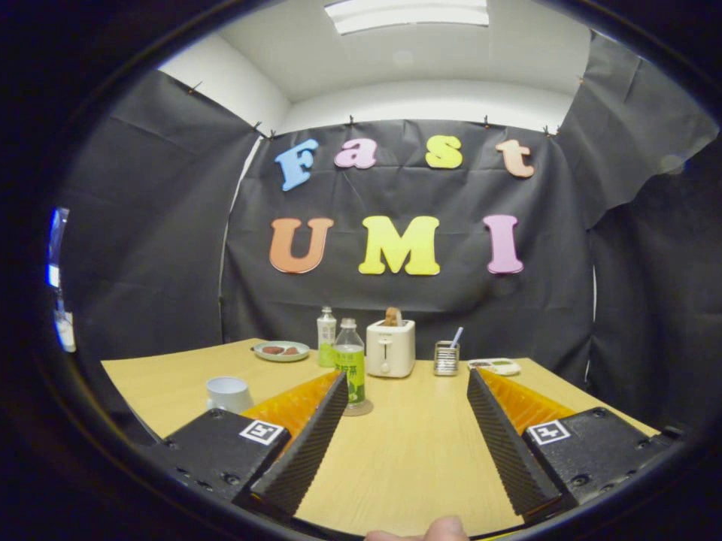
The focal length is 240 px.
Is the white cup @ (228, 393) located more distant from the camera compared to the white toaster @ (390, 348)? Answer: no
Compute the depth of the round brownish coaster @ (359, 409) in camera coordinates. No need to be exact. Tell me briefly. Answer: 422 mm or so.
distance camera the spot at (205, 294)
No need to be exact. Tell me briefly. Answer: That's 1062 mm.
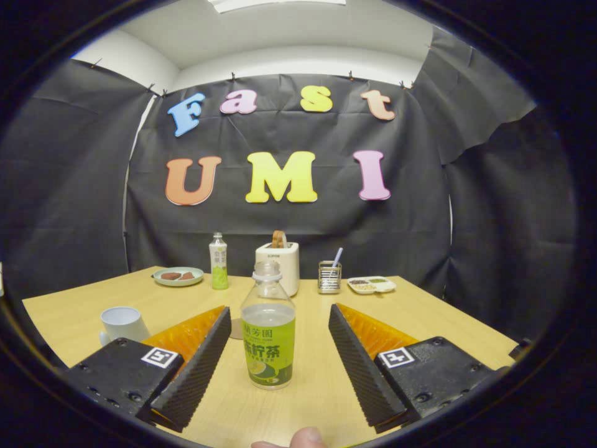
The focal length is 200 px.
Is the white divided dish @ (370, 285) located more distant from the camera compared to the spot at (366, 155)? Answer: no
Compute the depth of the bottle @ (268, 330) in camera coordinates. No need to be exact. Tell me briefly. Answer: 162 mm or so.
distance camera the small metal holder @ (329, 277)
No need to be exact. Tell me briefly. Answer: That's 605 mm.
